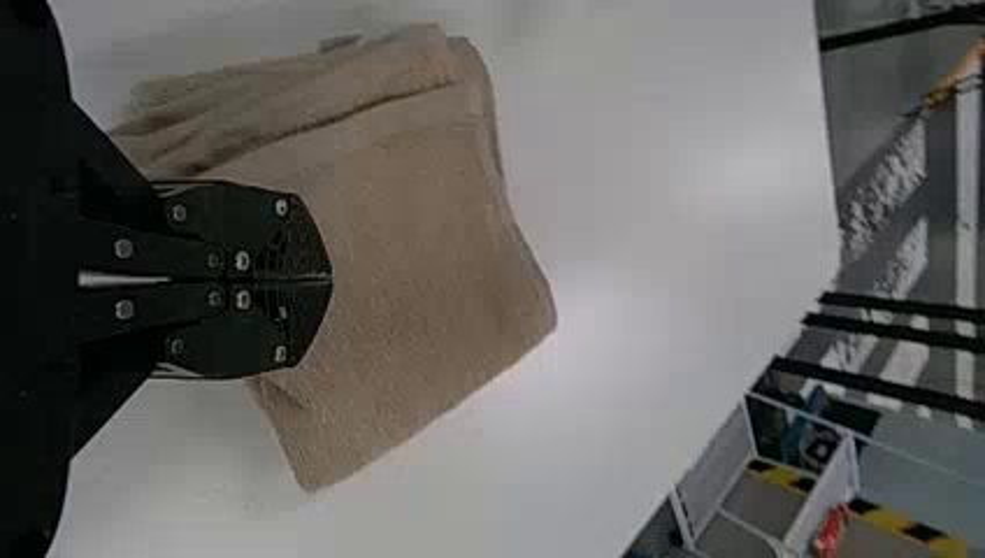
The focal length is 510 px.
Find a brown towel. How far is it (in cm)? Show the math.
Position in the image: (361, 131)
Endpoints: (277, 61), (459, 401)
Size in the image = √((459 − 277)² + (401 − 61)²) = 386 px
Real size ≈ 19.2 cm
Distance from the camera = focal length × real size ÷ size in the image = 510 × 19.2 ÷ 386 = 25.4 cm
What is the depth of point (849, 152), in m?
2.832
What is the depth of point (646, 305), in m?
0.446
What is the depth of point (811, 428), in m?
2.365
